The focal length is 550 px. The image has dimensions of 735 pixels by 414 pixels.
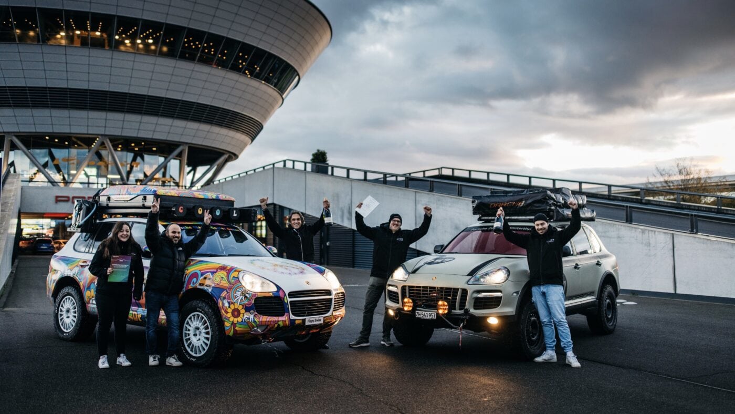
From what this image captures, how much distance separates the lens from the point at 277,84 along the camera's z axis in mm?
53625

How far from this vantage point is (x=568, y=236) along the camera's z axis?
23.7ft

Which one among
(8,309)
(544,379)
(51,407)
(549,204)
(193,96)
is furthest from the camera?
(193,96)

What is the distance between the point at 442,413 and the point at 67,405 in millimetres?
3399

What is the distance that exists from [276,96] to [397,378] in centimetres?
5138

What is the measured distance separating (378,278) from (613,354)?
3432mm

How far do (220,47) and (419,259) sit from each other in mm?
42817

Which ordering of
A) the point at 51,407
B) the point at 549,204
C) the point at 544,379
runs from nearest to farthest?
1. the point at 51,407
2. the point at 544,379
3. the point at 549,204

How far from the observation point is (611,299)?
9.51m

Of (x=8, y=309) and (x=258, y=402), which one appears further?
(x=8, y=309)

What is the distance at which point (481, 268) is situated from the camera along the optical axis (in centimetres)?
730

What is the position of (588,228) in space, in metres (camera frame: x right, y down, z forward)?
(3.86, 0.37, 9.68)

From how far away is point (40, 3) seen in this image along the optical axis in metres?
41.1

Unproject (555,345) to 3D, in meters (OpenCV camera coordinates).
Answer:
(2.47, 1.82, 7.29)

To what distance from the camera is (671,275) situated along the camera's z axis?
14883 millimetres

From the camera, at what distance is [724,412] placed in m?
4.95

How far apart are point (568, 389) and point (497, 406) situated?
112cm

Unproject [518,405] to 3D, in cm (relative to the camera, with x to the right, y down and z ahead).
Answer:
(140, 184, 514)

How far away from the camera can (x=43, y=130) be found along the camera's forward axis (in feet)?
157

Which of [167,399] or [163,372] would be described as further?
[163,372]

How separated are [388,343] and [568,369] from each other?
2.66 metres

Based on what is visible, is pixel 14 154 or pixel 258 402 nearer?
pixel 258 402

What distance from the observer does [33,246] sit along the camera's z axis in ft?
125
